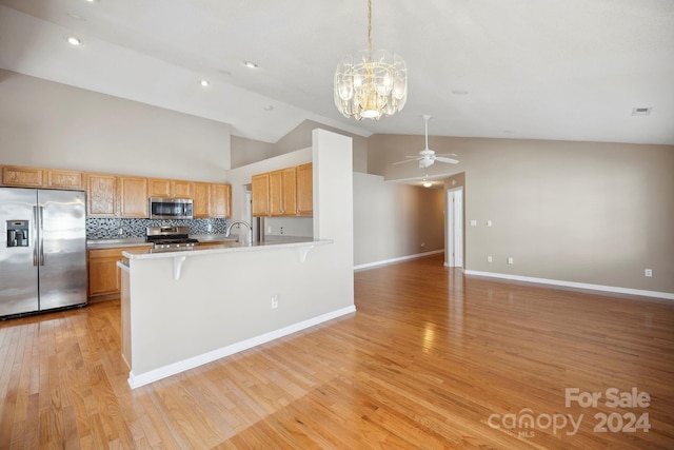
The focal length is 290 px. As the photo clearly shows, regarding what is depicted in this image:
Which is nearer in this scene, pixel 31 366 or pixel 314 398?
pixel 314 398

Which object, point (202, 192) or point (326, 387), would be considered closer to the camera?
point (326, 387)

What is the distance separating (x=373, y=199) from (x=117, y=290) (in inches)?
237

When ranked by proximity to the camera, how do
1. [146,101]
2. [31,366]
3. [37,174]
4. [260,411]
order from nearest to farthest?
[260,411], [31,366], [37,174], [146,101]

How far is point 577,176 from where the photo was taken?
5.34 m

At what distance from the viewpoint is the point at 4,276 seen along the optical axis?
3.86 metres

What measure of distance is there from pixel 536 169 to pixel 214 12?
612 cm

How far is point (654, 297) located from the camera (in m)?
4.67

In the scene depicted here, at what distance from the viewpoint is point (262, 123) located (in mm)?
7078

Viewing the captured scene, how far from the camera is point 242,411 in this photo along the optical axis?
1972 millimetres

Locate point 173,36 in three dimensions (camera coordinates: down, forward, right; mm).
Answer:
(-2386, 3609, -2073)

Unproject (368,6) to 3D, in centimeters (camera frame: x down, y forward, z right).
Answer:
(-190, 248, 27)

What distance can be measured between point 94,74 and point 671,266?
986 centimetres

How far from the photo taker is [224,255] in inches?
112

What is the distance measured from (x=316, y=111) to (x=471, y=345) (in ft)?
18.4

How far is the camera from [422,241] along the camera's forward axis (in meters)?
9.88

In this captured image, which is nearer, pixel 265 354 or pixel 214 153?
pixel 265 354

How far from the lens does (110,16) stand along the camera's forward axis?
3.35 metres

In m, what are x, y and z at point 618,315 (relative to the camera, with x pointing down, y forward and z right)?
(1.22, 3.85, 3.81)

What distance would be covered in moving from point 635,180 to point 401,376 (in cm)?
547

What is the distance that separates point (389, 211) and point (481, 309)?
4.69m

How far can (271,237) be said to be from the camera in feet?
19.0

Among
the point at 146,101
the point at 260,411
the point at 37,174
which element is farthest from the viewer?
the point at 146,101
